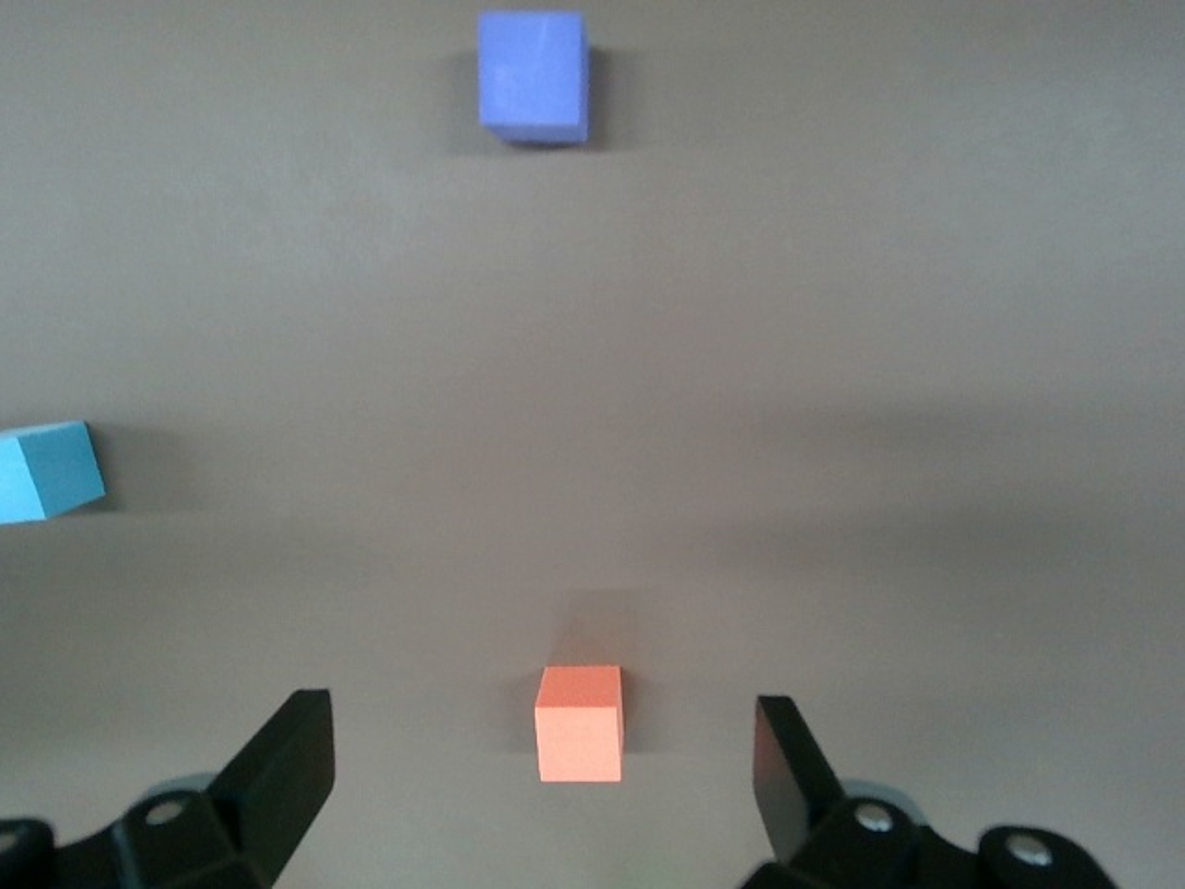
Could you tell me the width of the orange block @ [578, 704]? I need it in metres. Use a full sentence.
To grasp the orange block @ [578, 704], the gripper must open about 0.063 m.

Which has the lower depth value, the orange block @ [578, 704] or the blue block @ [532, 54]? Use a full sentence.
The nearer to the camera, of the orange block @ [578, 704] and the blue block @ [532, 54], is the blue block.

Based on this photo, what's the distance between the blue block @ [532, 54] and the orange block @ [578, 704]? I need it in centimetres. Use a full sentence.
The blue block @ [532, 54] and the orange block @ [578, 704] are 42.9 cm apart.

